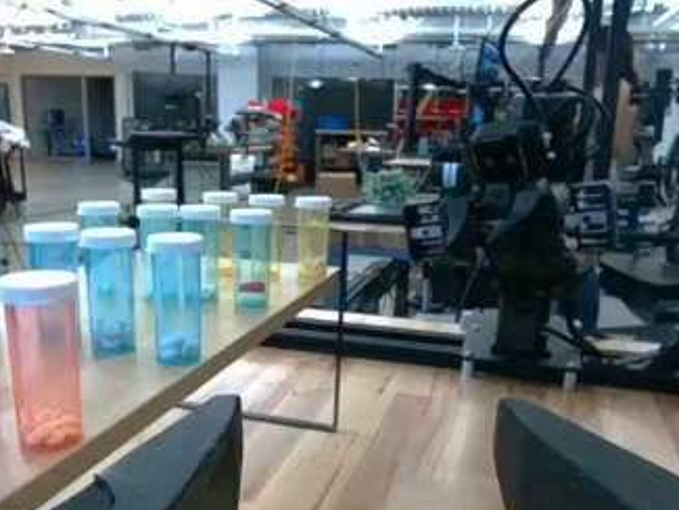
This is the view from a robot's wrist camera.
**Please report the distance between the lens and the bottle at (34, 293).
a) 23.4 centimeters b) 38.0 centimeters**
a

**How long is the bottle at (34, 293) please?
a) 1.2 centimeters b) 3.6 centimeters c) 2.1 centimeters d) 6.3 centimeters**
d

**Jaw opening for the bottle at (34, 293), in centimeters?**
2.3 centimeters.

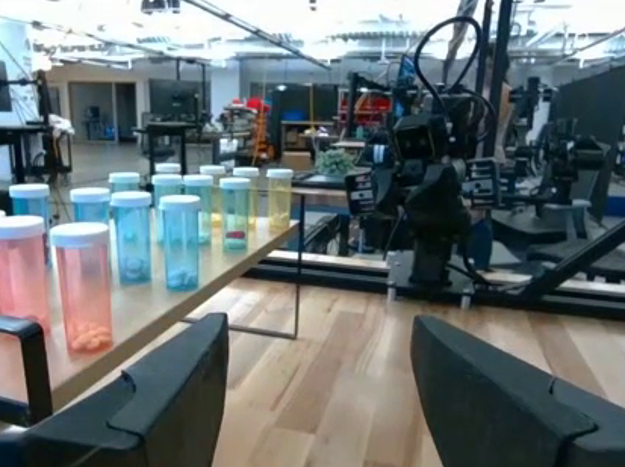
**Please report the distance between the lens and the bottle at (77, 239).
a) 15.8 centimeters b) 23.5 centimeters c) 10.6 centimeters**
b

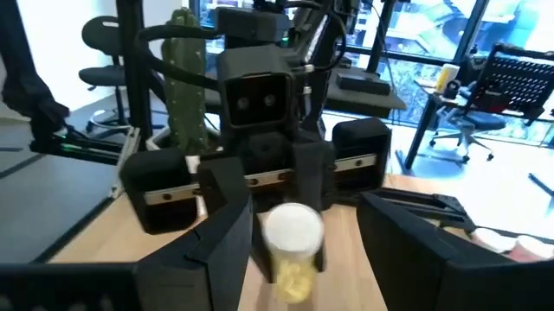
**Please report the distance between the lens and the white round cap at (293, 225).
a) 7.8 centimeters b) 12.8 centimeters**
b

